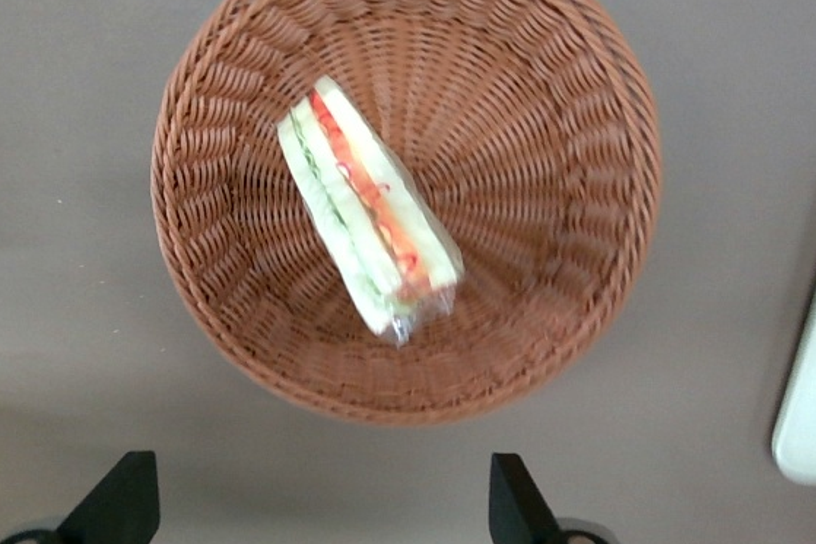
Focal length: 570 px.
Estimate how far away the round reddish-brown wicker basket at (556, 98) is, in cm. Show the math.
Physical size ≈ 28.7 cm
Edge pixels: (152, 173), (659, 173)
Size in pixels = 659 − 152 = 507 px
Depth = focal length × physical size / size in pixels = 570 × 28.7 / 507 = 32.3 cm
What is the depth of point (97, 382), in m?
0.429
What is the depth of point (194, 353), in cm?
42.0
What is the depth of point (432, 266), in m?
0.269
